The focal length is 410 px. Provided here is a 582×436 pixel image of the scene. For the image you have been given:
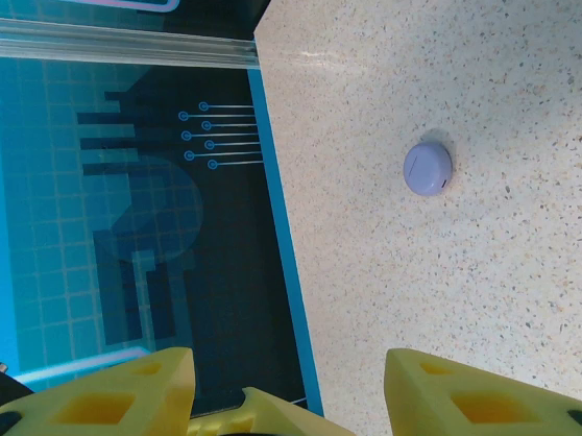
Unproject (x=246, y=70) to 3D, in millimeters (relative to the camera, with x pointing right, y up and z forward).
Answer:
(-87, 289, 795)

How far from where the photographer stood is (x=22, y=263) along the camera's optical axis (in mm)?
576

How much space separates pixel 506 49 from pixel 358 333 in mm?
357

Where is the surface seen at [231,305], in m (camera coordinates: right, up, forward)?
(-0.101, -0.147, 0.687)

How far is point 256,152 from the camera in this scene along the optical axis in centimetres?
76.5

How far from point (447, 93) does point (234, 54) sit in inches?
20.12

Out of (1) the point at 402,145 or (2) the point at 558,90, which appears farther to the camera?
(1) the point at 402,145

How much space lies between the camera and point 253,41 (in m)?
0.77

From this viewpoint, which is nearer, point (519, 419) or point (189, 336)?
point (519, 419)

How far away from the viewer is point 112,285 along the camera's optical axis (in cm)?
61.9

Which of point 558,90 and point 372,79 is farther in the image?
point 372,79

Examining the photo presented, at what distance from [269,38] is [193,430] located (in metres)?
0.66

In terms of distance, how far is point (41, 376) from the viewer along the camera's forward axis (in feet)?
1.83

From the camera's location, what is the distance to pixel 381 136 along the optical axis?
44.6 cm

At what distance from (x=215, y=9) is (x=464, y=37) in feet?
1.53

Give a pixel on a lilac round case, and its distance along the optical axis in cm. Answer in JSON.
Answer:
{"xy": [427, 167], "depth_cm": 36.4}

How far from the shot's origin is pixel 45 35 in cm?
62.7

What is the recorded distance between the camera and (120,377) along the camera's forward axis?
0.07 m
